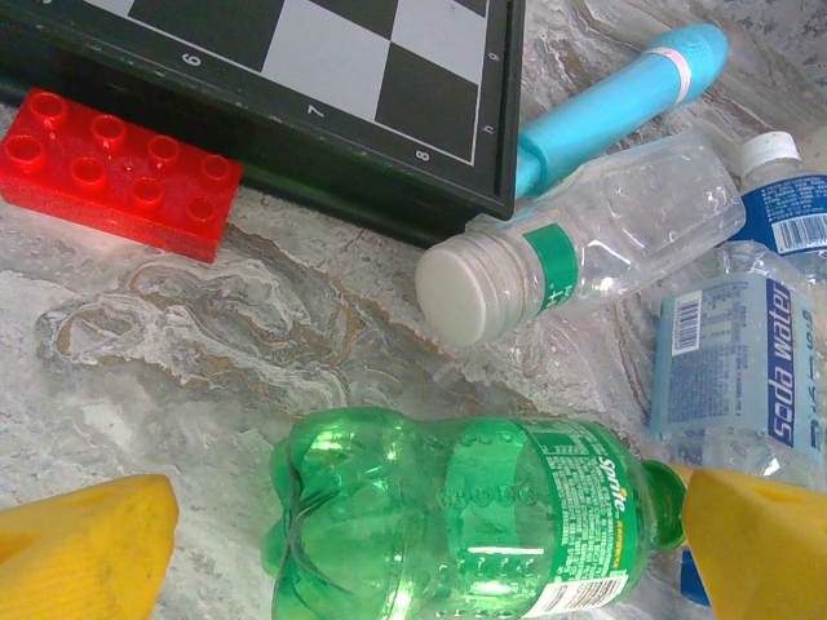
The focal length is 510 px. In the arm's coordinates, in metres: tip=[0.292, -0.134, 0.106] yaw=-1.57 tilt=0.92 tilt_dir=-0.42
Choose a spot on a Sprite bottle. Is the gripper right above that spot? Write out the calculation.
Sprite bottle: pixel (517, 497)
Where the gripper would land: (353, 502)
Error right in the picture ≈ 0.045 m
Error up in the picture ≈ 0.001 m
Picture right, in the arm's axes = (cos(yaw), sin(yaw)) = (cos(-1.57), sin(-1.57)) = (0.001, -1.000)
Picture up, in the arm's axes = (-sin(yaw), cos(yaw)) = (1.000, 0.001)
Move = error right × picture right + error up × picture up = 0.045 × (0.001, -1.000) + 0.001 × (1.000, 0.001) = (0.001, -0.045) m
New position = tip + move = (0.292, -0.134) + (0.001, -0.045) = (0.293, -0.179) m
Length of the move = √(0.001² + (-0.045)²) = 0.045 m
Lined up (within 0.02 m)? 0.045 ≥ 0.02, so no
